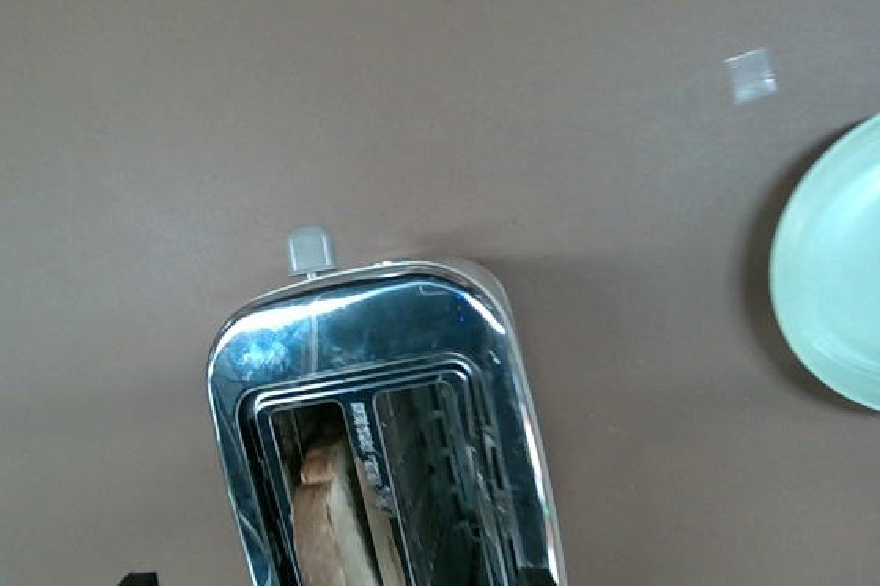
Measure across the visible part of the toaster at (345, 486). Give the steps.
Actual span ≈ 15.2 cm
Endpoints: (234, 509), (542, 447)
Span in the image = √((542 − 234)² + (509 − 447)²) = 314 px
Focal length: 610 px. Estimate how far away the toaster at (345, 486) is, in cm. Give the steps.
Depth = focal length × actual span / span in the image = 610 × 15.2 / 314 = 29.5 cm
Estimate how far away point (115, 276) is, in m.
0.491
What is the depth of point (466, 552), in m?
0.303
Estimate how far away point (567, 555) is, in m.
0.466
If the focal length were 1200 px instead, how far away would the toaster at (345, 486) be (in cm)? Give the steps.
Depth = focal length × actual span / span in the image = 1200 × 15.2 / 314 = 58.1 cm
